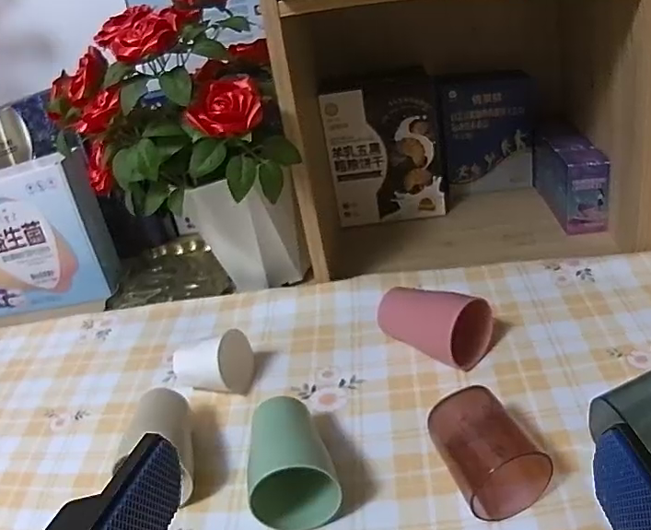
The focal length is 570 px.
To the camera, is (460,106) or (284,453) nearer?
(284,453)

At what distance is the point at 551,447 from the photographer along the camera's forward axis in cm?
44.0

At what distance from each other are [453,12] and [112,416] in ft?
2.576

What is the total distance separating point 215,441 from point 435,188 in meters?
0.534

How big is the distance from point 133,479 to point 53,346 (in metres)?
0.720

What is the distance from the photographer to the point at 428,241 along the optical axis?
83.6 centimetres

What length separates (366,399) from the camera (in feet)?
1.770

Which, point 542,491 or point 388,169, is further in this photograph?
point 388,169

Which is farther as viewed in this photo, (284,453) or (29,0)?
(29,0)

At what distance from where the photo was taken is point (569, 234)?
2.581 ft

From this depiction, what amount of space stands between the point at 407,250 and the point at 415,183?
11.7cm

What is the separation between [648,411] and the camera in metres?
0.377

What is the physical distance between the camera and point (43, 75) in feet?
3.216

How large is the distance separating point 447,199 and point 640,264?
0.342 m

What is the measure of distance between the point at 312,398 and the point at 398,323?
11.6 cm

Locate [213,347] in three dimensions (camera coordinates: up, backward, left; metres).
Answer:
(-0.080, -0.551, 0.111)

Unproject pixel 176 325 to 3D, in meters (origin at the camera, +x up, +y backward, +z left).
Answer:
(-0.076, -0.715, 0.193)

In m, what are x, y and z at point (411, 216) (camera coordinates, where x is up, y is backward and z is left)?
(0.078, -0.902, -0.136)

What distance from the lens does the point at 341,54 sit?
0.922 m

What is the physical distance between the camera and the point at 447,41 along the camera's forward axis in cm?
89.2

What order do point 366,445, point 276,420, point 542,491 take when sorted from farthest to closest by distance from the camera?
1. point 366,445
2. point 276,420
3. point 542,491

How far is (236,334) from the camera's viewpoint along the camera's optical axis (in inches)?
22.84

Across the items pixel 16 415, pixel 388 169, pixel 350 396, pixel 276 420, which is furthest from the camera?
pixel 388 169
